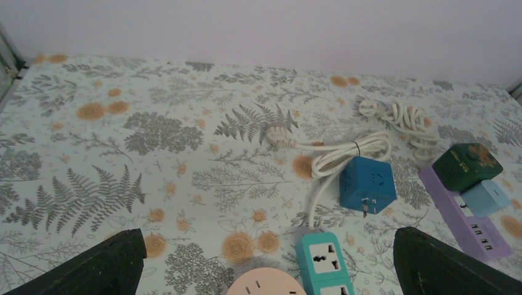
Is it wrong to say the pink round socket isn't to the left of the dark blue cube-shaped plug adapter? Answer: Yes
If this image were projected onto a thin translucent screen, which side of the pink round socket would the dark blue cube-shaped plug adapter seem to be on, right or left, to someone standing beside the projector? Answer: Right
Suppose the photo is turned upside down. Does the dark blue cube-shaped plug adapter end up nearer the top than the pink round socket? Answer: No
